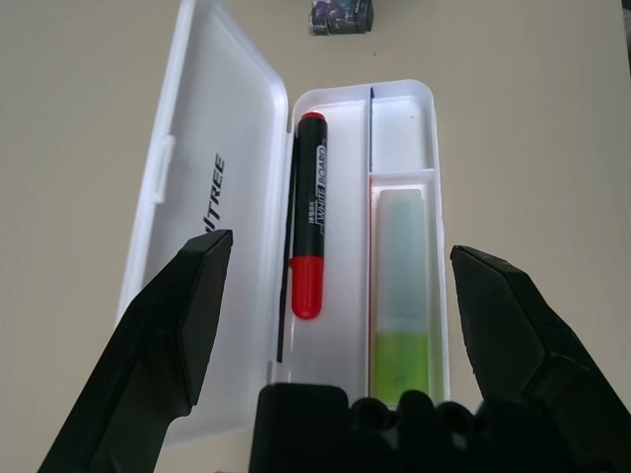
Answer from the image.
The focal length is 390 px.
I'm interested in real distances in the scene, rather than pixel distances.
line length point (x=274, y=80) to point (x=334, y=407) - 22 centimeters
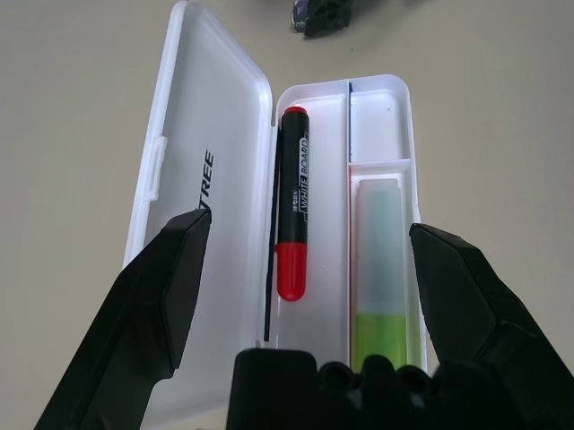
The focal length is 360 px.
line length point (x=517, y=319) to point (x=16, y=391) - 31 centimeters
